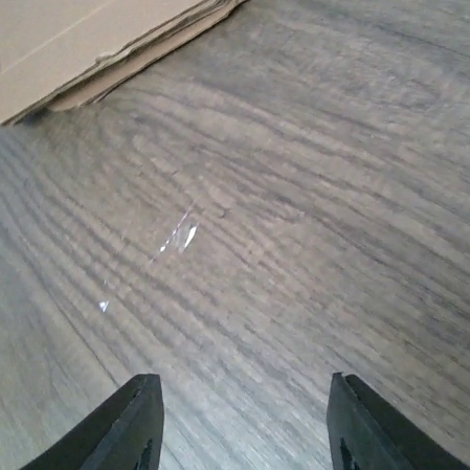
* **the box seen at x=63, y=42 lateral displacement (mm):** left 128
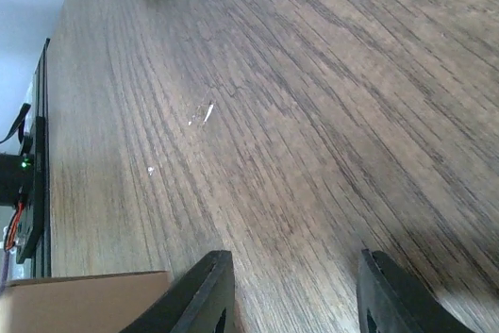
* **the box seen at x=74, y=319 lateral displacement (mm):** left 82
